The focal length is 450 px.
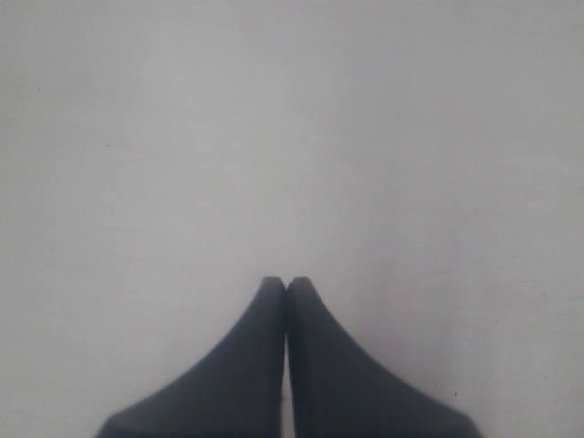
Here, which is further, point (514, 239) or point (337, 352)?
point (514, 239)

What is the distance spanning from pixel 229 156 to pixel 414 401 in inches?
10.43

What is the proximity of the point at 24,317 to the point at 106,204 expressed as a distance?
0.084 meters

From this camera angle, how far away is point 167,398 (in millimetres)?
62

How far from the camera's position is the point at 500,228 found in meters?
0.288

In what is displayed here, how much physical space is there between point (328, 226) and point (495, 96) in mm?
154

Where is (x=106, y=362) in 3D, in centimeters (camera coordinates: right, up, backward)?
(-11.0, -9.8, -27.1)

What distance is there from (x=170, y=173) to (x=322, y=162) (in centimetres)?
10.6

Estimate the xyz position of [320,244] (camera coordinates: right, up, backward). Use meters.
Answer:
(0.020, -0.029, -0.289)

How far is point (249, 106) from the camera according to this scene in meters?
0.327

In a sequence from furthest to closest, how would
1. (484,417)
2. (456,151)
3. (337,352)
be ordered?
(456,151) > (484,417) > (337,352)

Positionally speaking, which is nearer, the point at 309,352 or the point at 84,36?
the point at 309,352

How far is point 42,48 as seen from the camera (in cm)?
35.2

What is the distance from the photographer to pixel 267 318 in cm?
9.2

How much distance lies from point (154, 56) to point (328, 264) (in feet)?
0.678

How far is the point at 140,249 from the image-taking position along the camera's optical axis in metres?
0.294

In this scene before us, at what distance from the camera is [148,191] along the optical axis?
0.308 metres

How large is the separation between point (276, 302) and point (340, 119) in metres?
0.238

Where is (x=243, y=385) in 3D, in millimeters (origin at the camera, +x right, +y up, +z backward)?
(-7, -27, -66)

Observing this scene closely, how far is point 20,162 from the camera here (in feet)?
1.049

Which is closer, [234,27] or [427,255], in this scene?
[427,255]

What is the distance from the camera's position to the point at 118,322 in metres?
0.279

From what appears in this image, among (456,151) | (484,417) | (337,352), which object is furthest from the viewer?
(456,151)
